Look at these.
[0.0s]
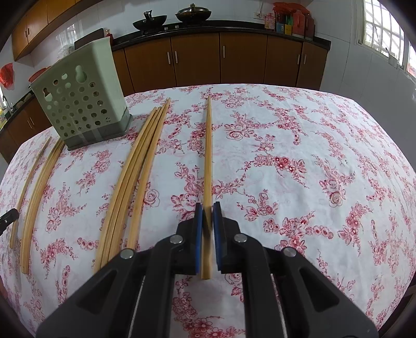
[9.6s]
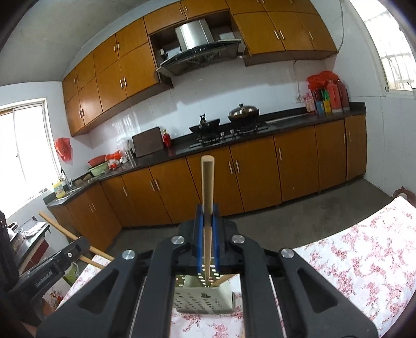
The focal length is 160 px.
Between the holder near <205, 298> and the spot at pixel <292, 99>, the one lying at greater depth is the spot at pixel <292, 99>.
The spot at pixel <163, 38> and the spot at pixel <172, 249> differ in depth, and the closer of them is the spot at pixel <172, 249>.
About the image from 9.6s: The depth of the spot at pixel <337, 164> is 1189 mm.
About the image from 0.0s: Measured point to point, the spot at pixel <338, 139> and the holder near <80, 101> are 387 mm apart.
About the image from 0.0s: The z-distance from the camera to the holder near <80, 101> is 147 mm.
